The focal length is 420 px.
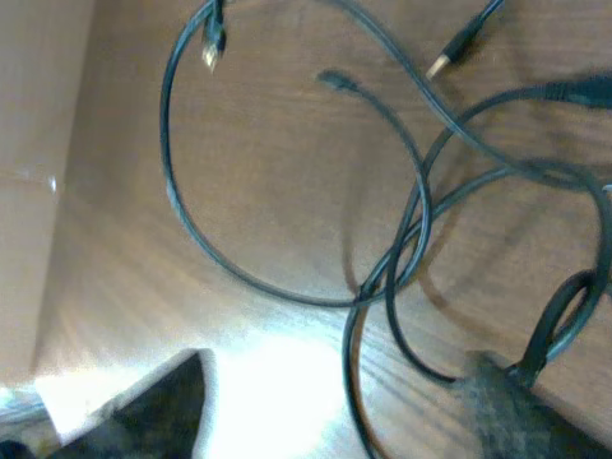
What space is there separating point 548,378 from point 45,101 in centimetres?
88.8

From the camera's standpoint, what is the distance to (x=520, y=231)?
207 mm

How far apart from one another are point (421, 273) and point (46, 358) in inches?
31.86

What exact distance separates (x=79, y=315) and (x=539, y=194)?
0.701 meters

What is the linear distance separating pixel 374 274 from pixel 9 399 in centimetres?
92.8

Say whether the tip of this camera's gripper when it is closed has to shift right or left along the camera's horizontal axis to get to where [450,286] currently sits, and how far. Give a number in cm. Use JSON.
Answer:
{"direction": "right", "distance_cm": 7.6}

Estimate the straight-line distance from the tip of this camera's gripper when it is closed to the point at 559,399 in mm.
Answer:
154

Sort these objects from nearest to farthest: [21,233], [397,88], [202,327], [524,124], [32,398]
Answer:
[524,124] → [397,88] → [202,327] → [21,233] → [32,398]

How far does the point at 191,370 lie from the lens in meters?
0.086

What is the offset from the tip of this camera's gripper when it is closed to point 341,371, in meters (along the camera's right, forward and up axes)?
(0.018, 0.193, -0.065)

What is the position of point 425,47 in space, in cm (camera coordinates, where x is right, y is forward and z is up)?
(7.7, 25.9, 11.7)

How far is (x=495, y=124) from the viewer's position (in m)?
0.222

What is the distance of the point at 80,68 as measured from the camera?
80.2 centimetres

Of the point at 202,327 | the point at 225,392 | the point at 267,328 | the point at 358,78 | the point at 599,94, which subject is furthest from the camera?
the point at 202,327

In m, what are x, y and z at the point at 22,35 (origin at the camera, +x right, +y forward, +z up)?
(-0.482, 0.740, 0.333)

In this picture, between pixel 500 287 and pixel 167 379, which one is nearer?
pixel 167 379

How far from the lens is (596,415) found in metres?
0.177

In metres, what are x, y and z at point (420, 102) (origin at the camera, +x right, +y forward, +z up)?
(0.073, 0.259, 0.081)

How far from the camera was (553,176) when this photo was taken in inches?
7.78

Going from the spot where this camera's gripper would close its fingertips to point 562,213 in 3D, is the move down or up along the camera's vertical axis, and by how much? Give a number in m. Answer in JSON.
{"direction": "up", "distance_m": 0.042}

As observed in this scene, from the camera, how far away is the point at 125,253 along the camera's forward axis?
22.76 inches

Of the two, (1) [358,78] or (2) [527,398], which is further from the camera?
(1) [358,78]

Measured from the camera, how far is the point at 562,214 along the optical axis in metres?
0.193

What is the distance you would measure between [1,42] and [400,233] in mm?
801

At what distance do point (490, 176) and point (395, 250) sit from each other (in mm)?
72

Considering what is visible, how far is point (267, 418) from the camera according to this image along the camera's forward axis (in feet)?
1.116

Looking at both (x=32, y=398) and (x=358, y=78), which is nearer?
(x=358, y=78)
